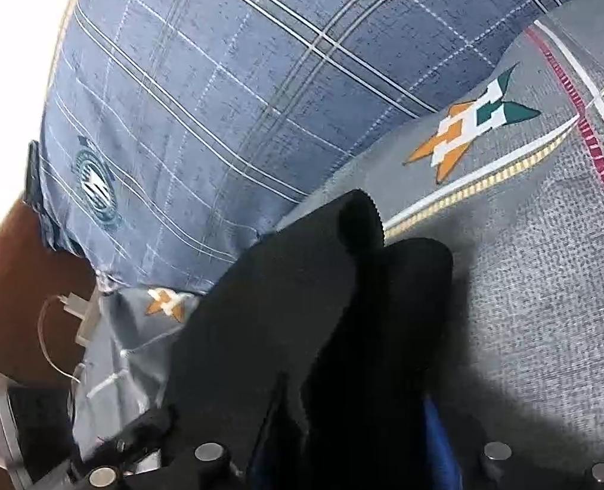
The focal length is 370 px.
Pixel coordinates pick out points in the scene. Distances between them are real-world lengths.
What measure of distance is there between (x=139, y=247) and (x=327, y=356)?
492 mm

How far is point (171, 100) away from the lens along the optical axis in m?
0.345

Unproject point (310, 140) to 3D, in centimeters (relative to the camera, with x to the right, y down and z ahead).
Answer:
(0.6, -9.5, 32.3)

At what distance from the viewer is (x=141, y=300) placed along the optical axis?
562mm

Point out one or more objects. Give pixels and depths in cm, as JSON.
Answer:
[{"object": "blue plaid pillow", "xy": [284, 15], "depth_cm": 25.1}, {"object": "grey bed cover", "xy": [582, 283], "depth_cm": 9.0}]

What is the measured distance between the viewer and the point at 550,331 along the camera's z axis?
9.4cm

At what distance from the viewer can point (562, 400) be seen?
0.079 metres

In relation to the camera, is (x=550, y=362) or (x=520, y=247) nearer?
(x=550, y=362)

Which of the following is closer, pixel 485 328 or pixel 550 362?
pixel 550 362

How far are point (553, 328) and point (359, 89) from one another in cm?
23.9

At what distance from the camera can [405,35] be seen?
0.231 m

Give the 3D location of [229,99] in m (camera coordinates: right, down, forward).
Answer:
(-0.069, -0.136, 0.319)

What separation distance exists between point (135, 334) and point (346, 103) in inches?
17.62

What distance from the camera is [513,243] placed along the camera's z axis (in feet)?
0.403

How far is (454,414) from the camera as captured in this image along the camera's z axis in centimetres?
8.7

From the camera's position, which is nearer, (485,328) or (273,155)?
(485,328)

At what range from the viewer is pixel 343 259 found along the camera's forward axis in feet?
0.432

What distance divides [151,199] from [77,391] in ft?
1.319
